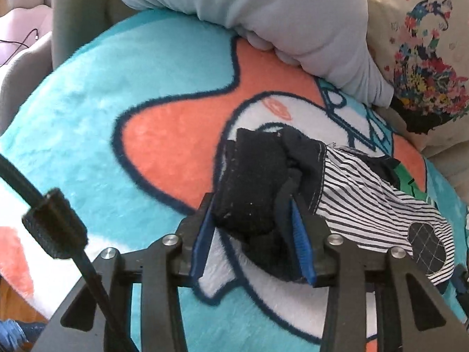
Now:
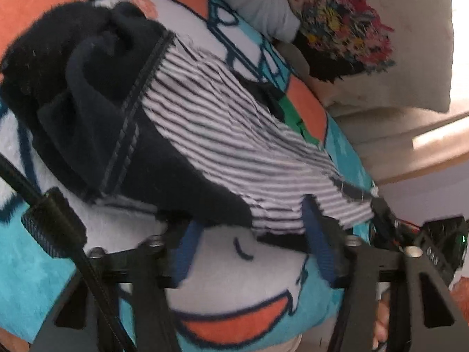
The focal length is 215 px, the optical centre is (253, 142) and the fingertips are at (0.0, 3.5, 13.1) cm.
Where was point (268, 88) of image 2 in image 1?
[387, 161]
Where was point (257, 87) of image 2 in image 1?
[380, 163]
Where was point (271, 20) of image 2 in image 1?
[370, 91]
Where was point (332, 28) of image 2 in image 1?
[420, 90]
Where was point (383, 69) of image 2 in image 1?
[464, 113]
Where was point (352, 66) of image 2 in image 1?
[440, 117]
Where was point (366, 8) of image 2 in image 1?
[443, 67]
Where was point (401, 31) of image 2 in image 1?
out of view
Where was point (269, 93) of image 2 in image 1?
[388, 166]
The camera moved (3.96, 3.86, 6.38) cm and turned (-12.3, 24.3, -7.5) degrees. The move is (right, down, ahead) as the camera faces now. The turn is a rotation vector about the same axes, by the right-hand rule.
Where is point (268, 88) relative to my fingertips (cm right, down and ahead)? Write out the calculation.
Match in image 1: (387, 161)
Lens distortion: too large to triangulate
Depth by eye ≈ 22.9 cm
Right of the camera ≈ 1.6 cm
Down from the camera ≈ -6.0 cm
Offset = (right, down, depth) - fingertips = (1.6, -6.0, 22.9) - (0.0, 3.5, 13.1) = (1.6, -9.5, 9.8) cm
Between the fingers? no
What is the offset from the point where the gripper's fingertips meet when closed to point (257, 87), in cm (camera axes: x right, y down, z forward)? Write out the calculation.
Match in image 1: (380, 163)
Lens distortion: too large to triangulate
Depth by eye ≈ 21.6 cm
Right of the camera ≈ 0.4 cm
Down from the camera ≈ -5.7 cm
Offset = (right, down, depth) - fingertips = (0.4, -5.7, 21.6) - (0.0, 3.5, 13.1) = (0.4, -9.2, 8.5) cm
Between the fingers? no
